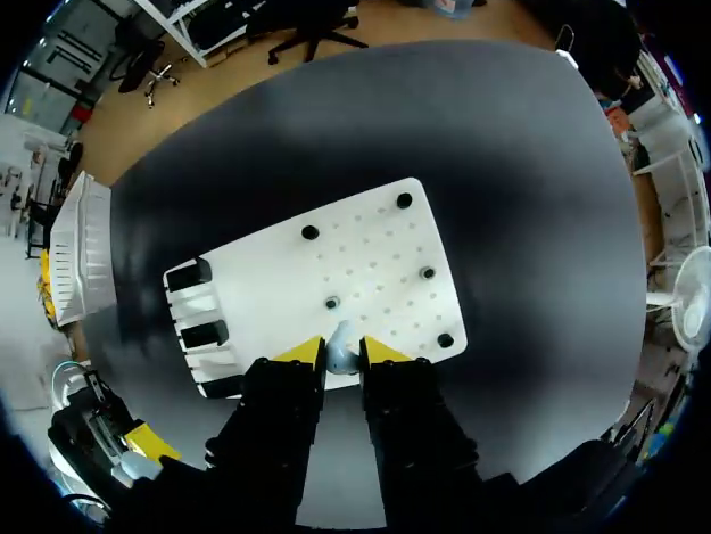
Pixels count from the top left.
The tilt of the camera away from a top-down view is 6 degrees.
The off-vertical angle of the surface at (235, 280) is 89 degrees.
